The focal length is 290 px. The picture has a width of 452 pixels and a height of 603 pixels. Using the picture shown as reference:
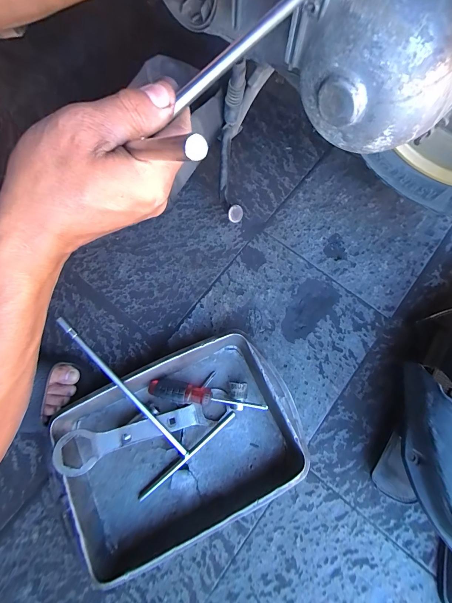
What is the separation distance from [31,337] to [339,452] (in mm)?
472

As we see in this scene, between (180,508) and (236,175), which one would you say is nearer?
(180,508)

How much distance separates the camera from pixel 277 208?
1.925 feet

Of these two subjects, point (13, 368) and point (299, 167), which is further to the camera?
point (299, 167)

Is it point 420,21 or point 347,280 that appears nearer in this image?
point 420,21

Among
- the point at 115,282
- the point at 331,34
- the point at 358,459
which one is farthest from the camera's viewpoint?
the point at 115,282

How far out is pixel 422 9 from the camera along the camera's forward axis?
223mm

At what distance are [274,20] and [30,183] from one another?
0.649 ft

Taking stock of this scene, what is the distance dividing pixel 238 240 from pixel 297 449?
37.7cm

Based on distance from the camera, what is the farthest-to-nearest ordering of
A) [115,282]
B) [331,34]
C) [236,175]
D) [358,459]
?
[236,175]
[115,282]
[358,459]
[331,34]

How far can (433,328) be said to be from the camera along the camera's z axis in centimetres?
51.0

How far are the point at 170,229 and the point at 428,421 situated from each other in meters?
0.516

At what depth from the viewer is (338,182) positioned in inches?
23.74

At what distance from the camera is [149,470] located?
45.0cm

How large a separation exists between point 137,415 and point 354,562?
39.1 cm

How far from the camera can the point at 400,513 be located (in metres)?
0.447

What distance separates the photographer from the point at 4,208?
0.525 feet

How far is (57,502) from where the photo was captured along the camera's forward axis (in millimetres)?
416

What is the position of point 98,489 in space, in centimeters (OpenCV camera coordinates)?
(-19.5, 28.7, 43.9)

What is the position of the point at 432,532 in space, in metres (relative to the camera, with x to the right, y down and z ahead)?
(0.315, 0.353, 0.439)

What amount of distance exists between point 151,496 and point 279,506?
198 mm

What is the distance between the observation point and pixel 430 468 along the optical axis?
372 millimetres

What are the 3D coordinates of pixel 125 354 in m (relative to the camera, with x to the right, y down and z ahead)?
(-0.177, 0.093, 0.505)
